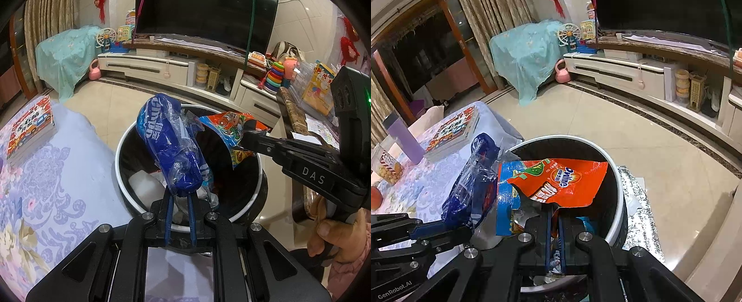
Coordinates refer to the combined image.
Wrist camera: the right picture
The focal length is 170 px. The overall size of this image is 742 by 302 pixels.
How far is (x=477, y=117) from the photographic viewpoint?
466 millimetres

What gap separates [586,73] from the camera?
1466 mm

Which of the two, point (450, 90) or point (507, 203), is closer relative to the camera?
point (507, 203)

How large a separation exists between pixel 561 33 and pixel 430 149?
1.668m

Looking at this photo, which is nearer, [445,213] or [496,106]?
[445,213]

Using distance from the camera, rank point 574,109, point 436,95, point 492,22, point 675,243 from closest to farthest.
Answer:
point 675,243
point 574,109
point 492,22
point 436,95

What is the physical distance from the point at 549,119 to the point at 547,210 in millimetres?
1289

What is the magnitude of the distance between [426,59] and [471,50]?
1337mm

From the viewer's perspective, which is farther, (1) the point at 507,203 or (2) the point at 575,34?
(2) the point at 575,34

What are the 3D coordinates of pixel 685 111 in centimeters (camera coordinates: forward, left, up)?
(76.5, -72.2, 23.0)

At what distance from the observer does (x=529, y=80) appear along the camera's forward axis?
5.475 ft

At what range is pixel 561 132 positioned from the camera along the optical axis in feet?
3.844

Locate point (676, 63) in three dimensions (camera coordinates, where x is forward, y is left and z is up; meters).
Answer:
(0.734, -0.692, 0.510)

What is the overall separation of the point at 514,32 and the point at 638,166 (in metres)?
2.185

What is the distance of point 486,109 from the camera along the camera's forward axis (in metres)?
0.564

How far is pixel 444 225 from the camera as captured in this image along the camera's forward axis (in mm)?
114

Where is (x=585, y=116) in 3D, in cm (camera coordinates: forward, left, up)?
(122.3, -20.8, 24.6)

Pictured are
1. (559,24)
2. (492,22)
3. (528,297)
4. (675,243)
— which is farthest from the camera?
(492,22)

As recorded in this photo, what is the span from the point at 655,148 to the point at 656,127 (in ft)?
0.601

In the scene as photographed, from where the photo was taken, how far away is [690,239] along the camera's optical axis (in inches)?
16.54

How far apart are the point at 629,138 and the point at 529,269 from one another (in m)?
0.954

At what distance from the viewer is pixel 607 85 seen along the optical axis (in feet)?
4.526

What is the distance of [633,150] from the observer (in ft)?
2.762
